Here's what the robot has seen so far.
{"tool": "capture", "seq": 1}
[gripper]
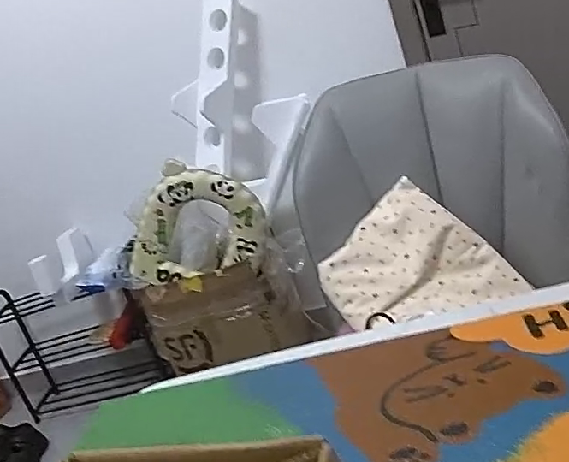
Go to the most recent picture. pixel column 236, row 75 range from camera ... 1.91 m
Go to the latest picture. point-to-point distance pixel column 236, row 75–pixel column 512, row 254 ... 1.14 m
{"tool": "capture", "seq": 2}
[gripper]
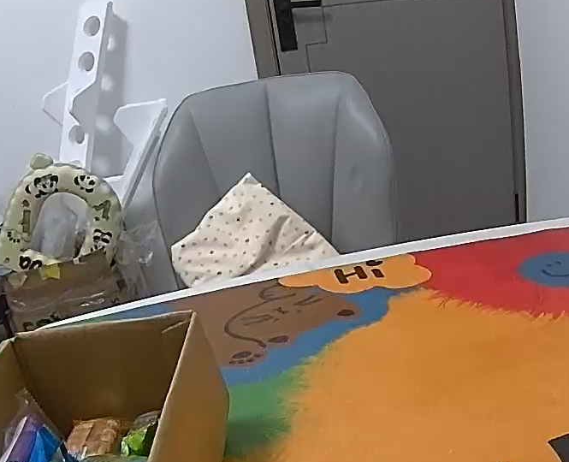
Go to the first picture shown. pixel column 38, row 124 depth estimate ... 2.08 m
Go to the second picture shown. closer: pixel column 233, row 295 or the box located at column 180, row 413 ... The box located at column 180, row 413
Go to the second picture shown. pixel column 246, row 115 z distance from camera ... 1.31 m
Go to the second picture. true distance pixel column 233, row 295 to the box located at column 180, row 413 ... 0.37 m
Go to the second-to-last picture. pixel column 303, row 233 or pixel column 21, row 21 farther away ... Pixel column 21, row 21
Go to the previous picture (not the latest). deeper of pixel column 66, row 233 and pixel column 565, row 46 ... Pixel column 66, row 233
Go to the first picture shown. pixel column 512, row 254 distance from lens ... 1.04 m
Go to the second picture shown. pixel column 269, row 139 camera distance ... 1.31 m
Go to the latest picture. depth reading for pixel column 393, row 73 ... 2.11 m
